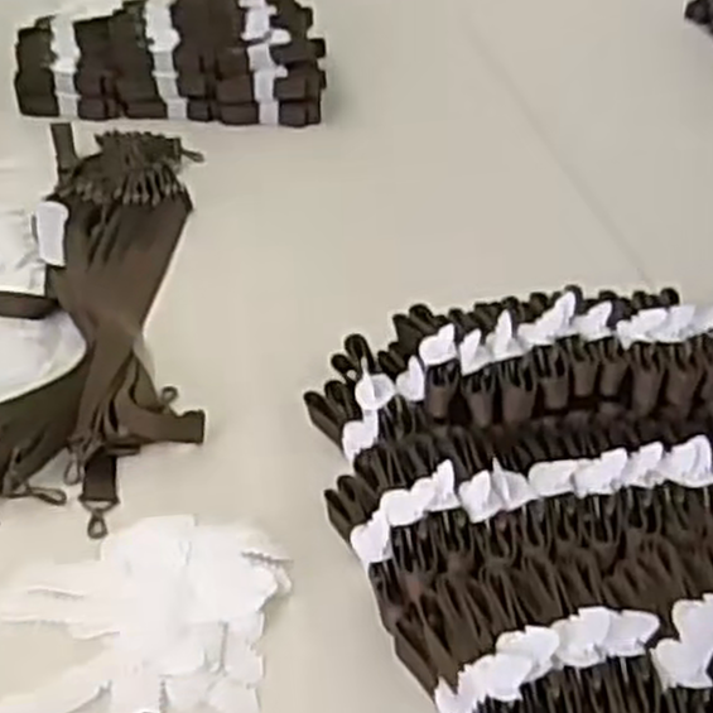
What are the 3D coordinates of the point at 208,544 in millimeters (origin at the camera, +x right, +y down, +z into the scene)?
(-149, 190, 968)

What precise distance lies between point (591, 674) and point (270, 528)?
36.8cm

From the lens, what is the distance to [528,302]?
1236 millimetres

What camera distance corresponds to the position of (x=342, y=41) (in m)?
2.701

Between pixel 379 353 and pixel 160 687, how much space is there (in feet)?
1.662

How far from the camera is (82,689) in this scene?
0.807 meters

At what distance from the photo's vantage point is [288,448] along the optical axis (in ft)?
3.616

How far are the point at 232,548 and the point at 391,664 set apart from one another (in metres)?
0.201

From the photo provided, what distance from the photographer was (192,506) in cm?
102.6

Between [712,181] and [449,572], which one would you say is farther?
[712,181]

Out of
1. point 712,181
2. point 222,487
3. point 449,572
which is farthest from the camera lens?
point 712,181

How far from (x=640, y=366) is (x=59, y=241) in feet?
2.830

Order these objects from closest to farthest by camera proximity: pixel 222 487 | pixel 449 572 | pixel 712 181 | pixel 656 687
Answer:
pixel 656 687 → pixel 449 572 → pixel 222 487 → pixel 712 181

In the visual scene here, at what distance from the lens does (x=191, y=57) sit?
79.66 inches

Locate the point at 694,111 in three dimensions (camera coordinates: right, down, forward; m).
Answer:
(0.715, -0.506, 2.202)

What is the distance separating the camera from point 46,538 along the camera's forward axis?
98.2cm

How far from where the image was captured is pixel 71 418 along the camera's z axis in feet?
3.641

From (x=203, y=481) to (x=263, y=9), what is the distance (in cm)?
144.8

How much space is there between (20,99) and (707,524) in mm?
1588

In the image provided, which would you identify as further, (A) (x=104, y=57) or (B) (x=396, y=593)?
(A) (x=104, y=57)

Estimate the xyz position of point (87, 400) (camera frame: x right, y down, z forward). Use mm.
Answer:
(-309, 53, 1122)

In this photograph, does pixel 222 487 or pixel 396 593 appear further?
pixel 222 487

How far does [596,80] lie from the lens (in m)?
2.439
